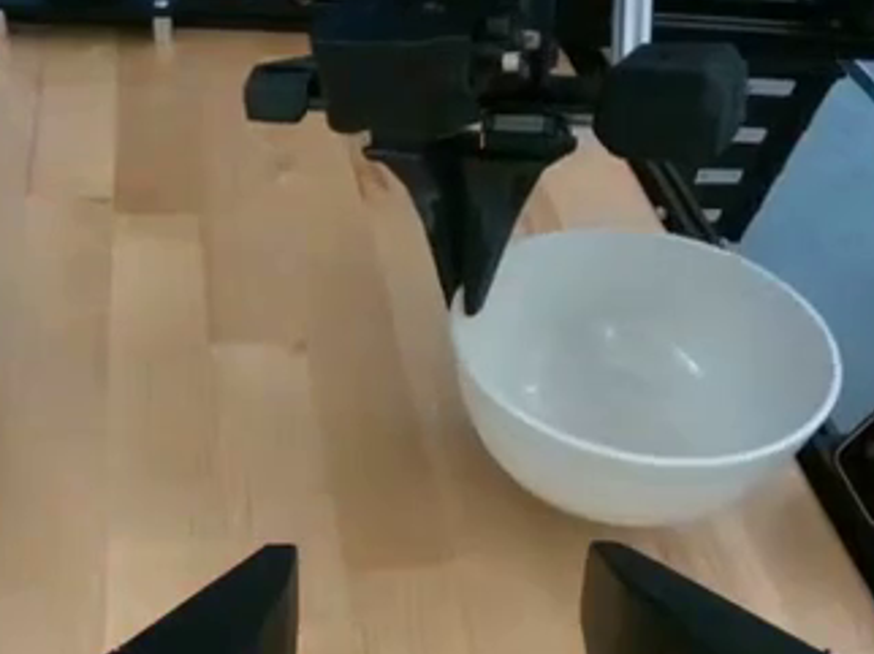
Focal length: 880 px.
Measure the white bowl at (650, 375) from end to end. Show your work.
Real span ≈ 14.6 cm
Edge pixels: (457, 377), (840, 377)
Apparent span = 840 - 457 = 383 px
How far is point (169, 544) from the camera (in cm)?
35.6
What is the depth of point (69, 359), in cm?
41.0
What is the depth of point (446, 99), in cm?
28.6
